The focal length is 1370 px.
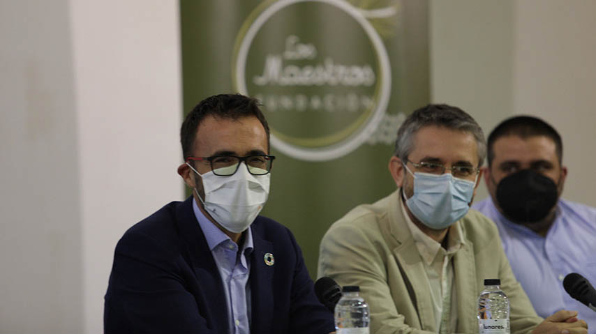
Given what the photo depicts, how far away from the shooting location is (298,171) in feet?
28.9

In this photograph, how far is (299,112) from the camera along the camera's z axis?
8742 mm

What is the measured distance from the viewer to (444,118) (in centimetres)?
560

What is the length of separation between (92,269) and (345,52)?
235 centimetres

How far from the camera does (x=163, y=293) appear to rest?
167 inches

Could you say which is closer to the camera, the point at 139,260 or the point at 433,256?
the point at 139,260

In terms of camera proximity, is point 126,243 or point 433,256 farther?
point 433,256

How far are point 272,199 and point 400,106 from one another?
1191 mm

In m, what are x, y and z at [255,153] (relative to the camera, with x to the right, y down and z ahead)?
(-0.15, -0.05, 4.70)

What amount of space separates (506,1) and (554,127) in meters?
1.08

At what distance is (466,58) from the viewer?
10883 millimetres

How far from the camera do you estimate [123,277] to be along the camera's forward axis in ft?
14.3

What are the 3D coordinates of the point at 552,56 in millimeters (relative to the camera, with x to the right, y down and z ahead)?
(2043, -891, 11031)

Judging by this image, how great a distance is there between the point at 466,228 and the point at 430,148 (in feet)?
2.11

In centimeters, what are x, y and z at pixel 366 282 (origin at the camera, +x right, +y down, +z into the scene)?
(26, 45, 531)

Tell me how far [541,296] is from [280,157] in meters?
2.52

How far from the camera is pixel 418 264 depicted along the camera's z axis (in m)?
5.52

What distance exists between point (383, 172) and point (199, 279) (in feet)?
15.7

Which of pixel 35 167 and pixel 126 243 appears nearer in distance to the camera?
pixel 126 243

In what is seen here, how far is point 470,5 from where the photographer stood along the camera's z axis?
35.8 ft

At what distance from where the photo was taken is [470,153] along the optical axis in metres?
5.58

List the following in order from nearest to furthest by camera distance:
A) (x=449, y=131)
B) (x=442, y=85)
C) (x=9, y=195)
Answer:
(x=449, y=131) < (x=9, y=195) < (x=442, y=85)

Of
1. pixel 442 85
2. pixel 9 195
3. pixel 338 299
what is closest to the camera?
pixel 338 299
